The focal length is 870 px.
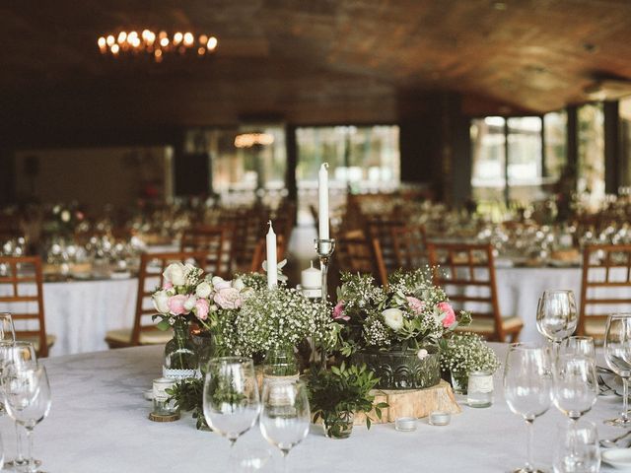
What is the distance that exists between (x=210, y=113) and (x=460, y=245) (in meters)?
17.4

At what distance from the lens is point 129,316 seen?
5.45m

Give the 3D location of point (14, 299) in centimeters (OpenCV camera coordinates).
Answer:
(-156, 32, 450)

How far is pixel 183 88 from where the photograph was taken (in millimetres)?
19672

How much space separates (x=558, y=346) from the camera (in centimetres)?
234

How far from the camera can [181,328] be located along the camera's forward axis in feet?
7.15

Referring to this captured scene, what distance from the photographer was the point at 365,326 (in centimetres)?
204

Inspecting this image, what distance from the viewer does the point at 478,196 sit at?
21781 millimetres

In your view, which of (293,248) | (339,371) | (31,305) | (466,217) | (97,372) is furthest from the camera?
(293,248)

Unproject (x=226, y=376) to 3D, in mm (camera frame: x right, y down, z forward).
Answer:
(-148, 232, 1439)

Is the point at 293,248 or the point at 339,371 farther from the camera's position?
the point at 293,248

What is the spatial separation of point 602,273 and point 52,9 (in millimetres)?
9636

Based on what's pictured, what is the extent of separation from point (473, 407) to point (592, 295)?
139 inches

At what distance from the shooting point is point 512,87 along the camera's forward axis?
1831cm

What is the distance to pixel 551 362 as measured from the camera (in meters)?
1.61

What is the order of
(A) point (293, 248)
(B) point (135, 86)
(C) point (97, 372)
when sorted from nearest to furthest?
(C) point (97, 372)
(A) point (293, 248)
(B) point (135, 86)

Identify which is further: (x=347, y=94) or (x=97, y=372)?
(x=347, y=94)

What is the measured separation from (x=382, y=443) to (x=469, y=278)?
12.1 ft

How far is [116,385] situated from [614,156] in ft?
50.5

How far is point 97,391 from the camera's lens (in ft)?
7.86

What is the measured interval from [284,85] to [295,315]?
1786 centimetres

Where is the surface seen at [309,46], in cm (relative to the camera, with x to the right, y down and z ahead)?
(-12, -359, 1645)
